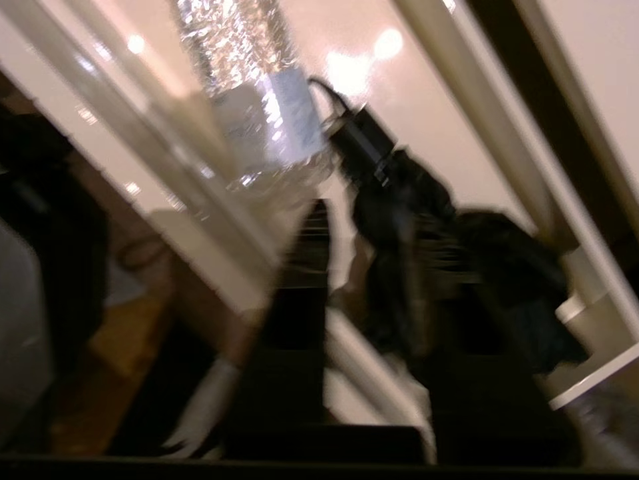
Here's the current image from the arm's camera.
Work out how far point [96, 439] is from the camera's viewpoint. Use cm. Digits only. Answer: 69.7
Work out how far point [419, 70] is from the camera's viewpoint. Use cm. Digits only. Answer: 31.4
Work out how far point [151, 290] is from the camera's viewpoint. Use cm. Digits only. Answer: 66.0
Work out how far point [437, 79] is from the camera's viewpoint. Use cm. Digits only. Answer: 31.6
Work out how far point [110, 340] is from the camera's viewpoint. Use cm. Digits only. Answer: 67.2
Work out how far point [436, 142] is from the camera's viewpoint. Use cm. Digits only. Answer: 33.3
